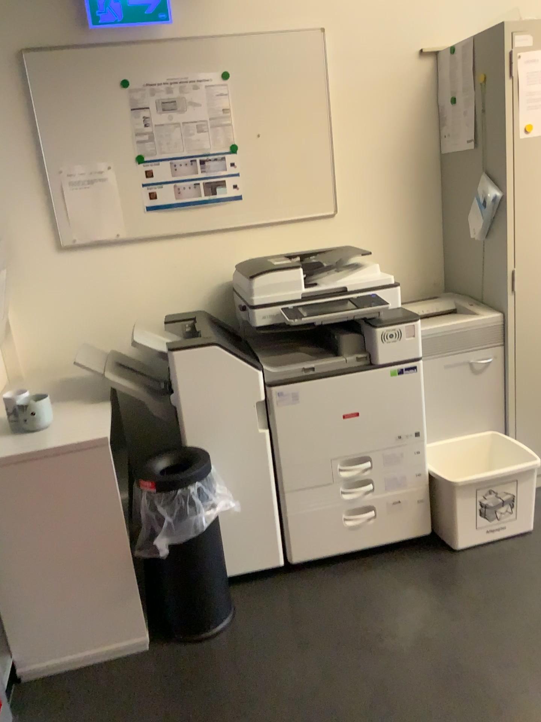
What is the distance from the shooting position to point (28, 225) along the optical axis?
95.0 inches

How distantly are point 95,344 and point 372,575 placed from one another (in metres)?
1.47

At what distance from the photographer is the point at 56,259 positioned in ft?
8.10

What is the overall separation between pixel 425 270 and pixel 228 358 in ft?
4.11

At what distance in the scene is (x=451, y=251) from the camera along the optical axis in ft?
9.10

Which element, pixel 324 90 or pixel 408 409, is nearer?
pixel 408 409

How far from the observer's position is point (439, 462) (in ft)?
8.18

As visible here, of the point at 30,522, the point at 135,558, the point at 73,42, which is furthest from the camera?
the point at 73,42

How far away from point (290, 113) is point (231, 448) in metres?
1.43

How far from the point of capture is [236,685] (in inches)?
71.0

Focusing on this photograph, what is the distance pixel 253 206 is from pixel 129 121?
0.60 m

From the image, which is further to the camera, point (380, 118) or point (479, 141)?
point (380, 118)

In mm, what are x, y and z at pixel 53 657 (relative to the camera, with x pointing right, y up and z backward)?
(-681, -959, -1890)

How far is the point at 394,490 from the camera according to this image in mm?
2289

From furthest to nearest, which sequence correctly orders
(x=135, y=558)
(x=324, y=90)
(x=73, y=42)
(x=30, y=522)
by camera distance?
(x=324, y=90) > (x=73, y=42) > (x=135, y=558) > (x=30, y=522)

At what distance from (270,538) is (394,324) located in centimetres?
92

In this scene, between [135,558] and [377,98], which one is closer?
[135,558]

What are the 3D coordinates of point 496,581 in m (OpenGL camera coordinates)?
(0.80, -0.81, -2.12)

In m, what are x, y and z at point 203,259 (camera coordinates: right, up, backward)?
(-0.29, 0.41, -2.61)

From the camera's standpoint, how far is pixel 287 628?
2004 mm

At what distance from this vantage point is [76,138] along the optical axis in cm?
236

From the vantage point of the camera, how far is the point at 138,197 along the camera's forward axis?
2.47 meters

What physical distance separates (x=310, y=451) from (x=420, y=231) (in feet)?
4.10
